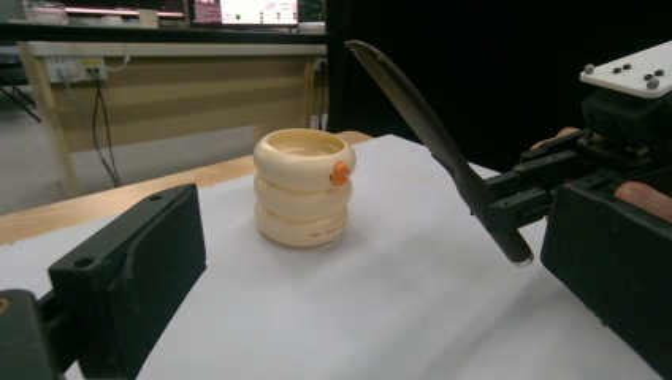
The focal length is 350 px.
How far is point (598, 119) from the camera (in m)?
0.238
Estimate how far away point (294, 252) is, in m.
0.348
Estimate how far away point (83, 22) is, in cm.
137.7
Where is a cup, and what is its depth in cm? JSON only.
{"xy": [305, 198], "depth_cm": 32.4}
